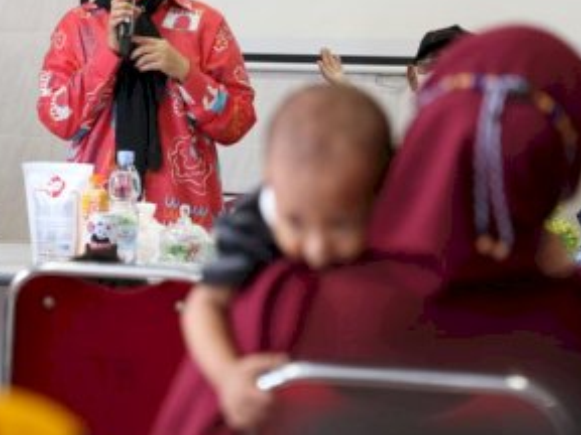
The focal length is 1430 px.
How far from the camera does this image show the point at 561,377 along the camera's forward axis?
1.37 m

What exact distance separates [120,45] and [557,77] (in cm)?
206

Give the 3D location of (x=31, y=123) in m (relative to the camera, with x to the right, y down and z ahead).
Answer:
(-0.89, -0.32, 4.88)

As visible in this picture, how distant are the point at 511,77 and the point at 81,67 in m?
2.22

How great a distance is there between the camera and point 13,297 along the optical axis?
1.80 meters

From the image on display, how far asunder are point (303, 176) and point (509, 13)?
11.3ft

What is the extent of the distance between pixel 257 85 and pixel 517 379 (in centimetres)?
360

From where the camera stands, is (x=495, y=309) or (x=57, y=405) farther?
(x=57, y=405)

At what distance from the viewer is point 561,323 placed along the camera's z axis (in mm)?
1374

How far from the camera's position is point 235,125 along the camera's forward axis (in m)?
3.49

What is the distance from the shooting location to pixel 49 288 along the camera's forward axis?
181cm

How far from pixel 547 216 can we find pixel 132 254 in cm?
135

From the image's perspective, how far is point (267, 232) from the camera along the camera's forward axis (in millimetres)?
1448

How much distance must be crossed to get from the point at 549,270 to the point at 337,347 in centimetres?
25

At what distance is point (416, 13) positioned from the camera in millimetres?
4695

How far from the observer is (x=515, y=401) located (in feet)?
4.20

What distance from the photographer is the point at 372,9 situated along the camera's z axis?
471 cm

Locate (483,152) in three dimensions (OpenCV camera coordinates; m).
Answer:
(0.18, -0.06, 1.37)

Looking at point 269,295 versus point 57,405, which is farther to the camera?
point 57,405

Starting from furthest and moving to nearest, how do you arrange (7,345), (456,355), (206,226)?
(206,226)
(7,345)
(456,355)

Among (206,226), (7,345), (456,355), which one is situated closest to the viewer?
(456,355)

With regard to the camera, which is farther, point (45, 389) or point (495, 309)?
point (45, 389)

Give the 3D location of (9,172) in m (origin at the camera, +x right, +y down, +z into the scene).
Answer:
(-0.98, -0.16, 4.90)
